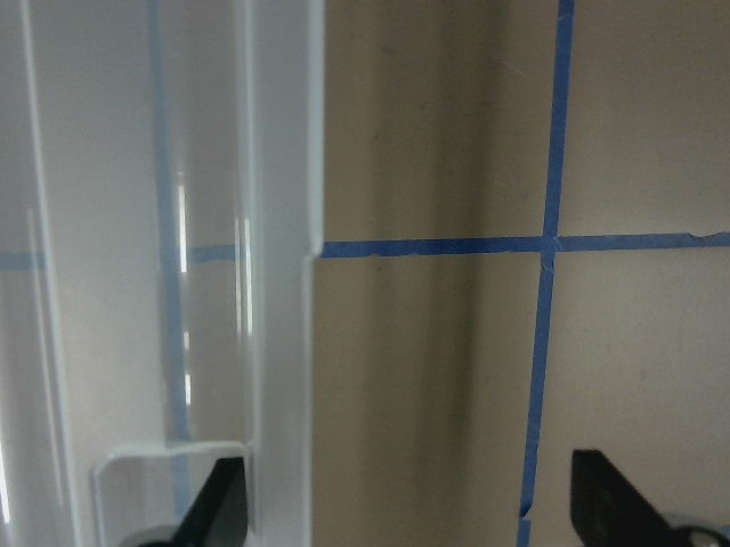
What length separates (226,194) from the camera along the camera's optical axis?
30.2 centimetres

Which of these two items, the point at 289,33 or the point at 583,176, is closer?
the point at 289,33

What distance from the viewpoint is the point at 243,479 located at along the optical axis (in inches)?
5.46

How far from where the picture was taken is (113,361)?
0.31 m

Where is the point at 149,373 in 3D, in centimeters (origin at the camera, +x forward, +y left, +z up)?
(31.7, 13.0, -6.0)

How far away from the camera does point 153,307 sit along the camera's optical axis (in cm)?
30.9

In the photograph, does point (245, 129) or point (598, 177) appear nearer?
point (245, 129)

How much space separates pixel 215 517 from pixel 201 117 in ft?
0.76

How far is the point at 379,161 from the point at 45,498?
11.35 inches

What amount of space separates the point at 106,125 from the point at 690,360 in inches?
16.12

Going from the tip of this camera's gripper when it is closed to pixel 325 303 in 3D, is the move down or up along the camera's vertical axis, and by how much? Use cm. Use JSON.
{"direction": "up", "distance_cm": 3.9}

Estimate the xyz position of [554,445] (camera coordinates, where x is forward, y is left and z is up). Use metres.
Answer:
(0.376, -0.133, -0.122)

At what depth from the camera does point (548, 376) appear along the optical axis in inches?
14.30

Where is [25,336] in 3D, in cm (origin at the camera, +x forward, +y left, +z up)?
(30.0, 19.4, -3.6)

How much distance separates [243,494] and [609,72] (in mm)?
315

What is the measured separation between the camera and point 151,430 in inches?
12.78

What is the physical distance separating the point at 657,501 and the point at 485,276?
235 mm

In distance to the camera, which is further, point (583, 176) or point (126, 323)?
point (583, 176)

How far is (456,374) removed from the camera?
35.1 cm

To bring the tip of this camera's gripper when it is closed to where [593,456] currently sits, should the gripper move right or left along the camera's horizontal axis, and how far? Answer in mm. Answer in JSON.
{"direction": "right", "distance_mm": 46}

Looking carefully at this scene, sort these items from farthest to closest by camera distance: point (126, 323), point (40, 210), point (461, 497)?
point (461, 497), point (126, 323), point (40, 210)

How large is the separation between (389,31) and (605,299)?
0.725 feet

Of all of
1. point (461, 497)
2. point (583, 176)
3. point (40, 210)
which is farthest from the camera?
point (461, 497)

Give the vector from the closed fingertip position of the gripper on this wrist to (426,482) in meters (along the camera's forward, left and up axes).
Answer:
(0.206, -0.029, -0.087)

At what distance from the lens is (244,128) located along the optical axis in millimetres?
296

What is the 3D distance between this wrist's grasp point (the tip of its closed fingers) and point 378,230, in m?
0.18

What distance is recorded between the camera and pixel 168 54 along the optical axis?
0.28 metres
